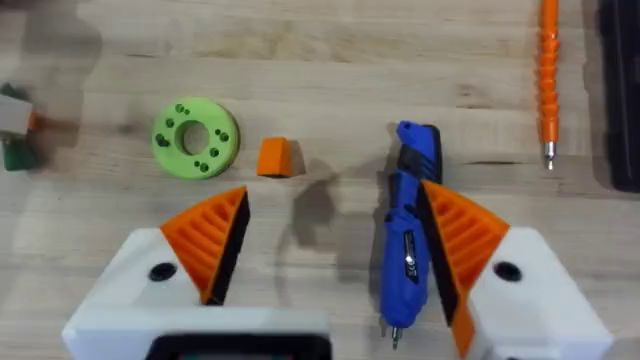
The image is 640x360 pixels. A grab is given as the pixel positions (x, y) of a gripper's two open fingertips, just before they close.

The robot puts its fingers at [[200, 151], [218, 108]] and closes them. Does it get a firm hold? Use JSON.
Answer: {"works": false, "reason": "too_narrow"}

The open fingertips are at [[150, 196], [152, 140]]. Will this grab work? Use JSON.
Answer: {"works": false, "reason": "slips"}

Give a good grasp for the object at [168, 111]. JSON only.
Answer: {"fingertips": [[200, 137], [216, 94]]}

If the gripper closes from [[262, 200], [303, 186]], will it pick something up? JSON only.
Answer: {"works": false, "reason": "slips"}

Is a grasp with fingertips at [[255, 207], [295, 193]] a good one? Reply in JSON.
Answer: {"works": false, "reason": "misses"}

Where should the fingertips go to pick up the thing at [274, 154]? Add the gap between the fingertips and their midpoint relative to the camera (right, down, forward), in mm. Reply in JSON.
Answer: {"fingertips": [[251, 157], [296, 156]], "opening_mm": 42, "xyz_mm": [-48, -17, 344]}

